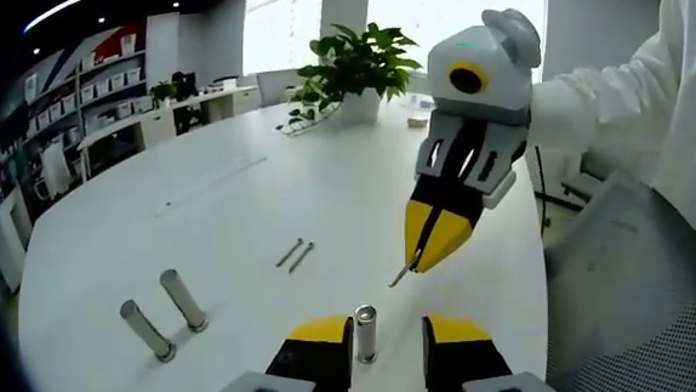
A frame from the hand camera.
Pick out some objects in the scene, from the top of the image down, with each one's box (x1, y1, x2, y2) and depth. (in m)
1. green potted plant: [287, 23, 421, 130], 0.757 m
2. gray mesh chair: [257, 69, 302, 108], 1.486 m
3. silver metal cylinder: [160, 269, 209, 333], 0.172 m
4. silver metal cylinder: [354, 305, 377, 364], 0.153 m

